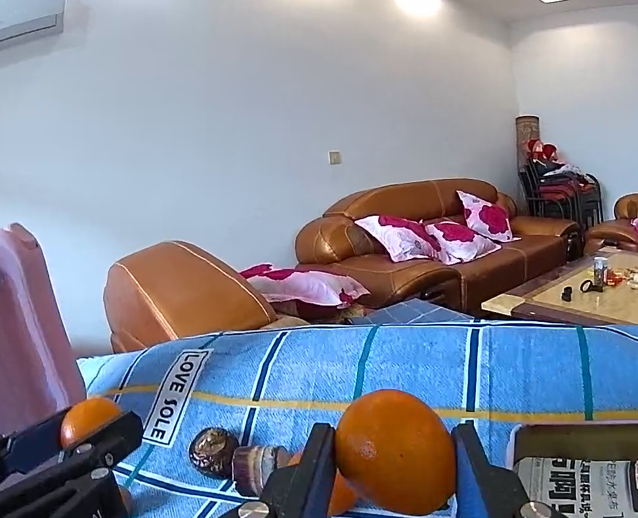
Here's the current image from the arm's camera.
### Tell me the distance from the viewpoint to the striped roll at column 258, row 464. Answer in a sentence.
In camera coordinates, the striped roll at column 258, row 464 has a depth of 0.22 m.

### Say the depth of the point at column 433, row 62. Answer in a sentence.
In camera coordinates, the point at column 433, row 62 has a depth of 3.17 m.

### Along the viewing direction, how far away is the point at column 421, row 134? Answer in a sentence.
The camera sees the point at column 421, row 134 at a depth of 3.13 m.

